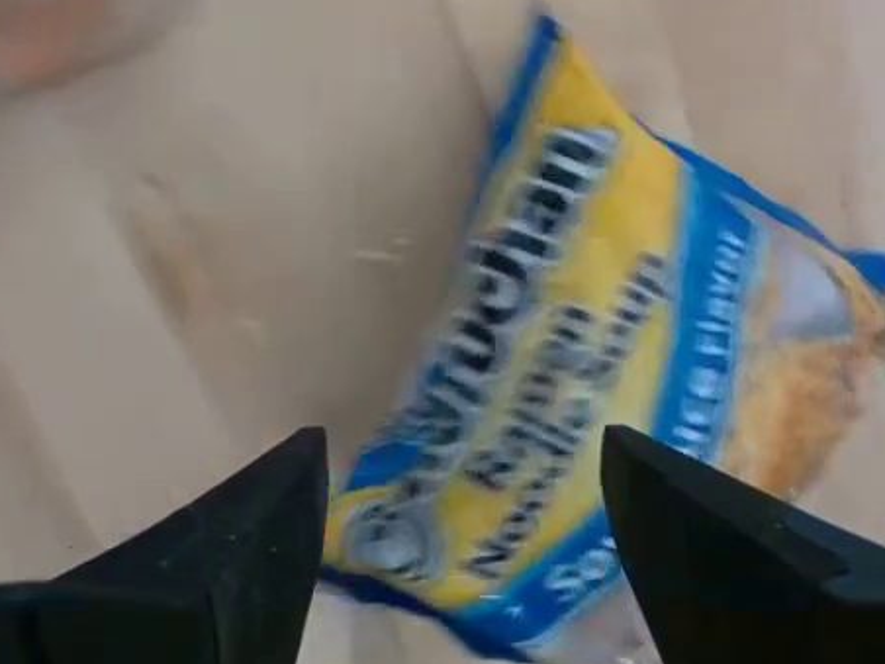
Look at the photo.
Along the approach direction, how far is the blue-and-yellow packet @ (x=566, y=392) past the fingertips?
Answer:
1.7 centimetres.
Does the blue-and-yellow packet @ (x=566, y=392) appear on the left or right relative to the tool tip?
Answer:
Right, as far as I can tell.
